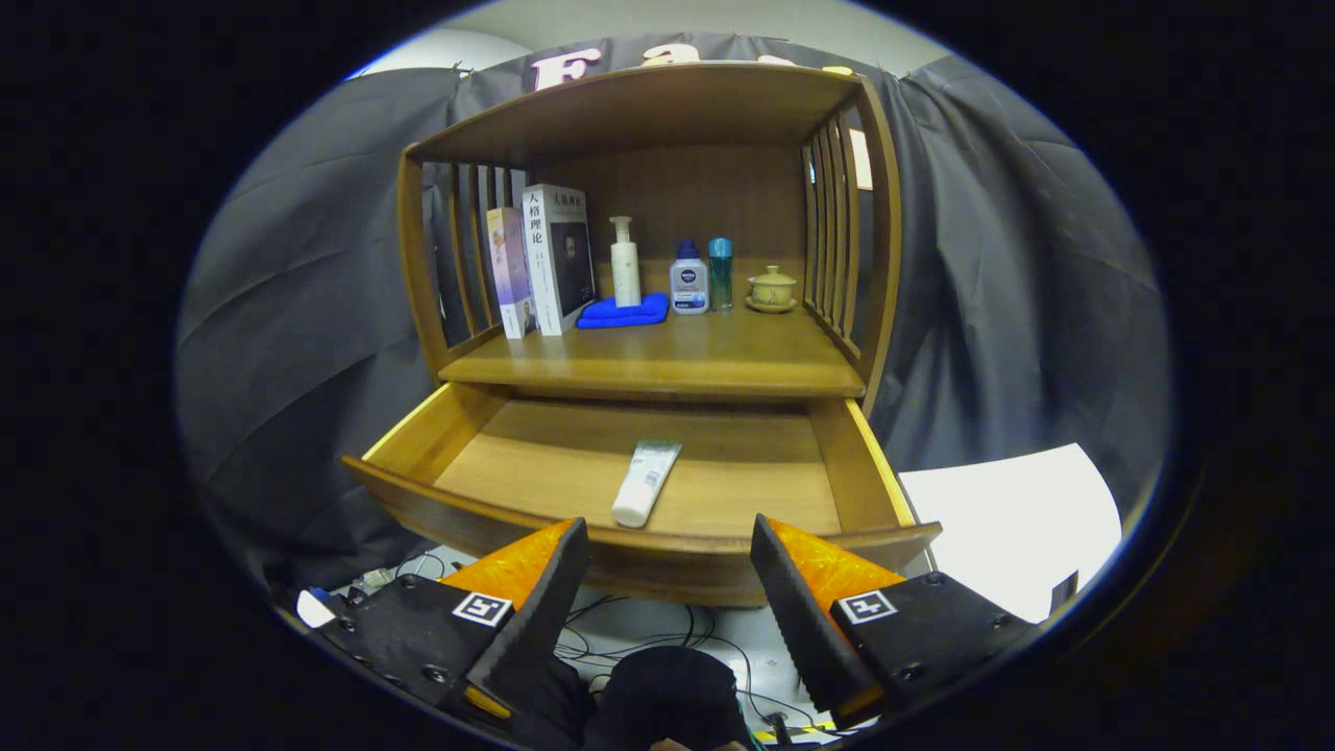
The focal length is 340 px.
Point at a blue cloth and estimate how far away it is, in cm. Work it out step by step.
Pixel: (605, 316)
Opposite edges: (581, 316), (667, 307)
Span in the image = sqrt((667 - 581)^2 + (316 - 307)^2) = 86 px
True span ≈ 13.6 cm
Distance = focal length * true span / span in the image = 340 * 13.6 / 86 = 53.8 cm
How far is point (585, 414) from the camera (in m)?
0.492
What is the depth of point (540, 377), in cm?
37.2
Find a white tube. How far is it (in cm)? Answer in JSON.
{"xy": [655, 452], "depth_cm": 39.0}
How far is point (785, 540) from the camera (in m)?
0.113
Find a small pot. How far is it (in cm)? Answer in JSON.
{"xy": [772, 285], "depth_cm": 50.4}
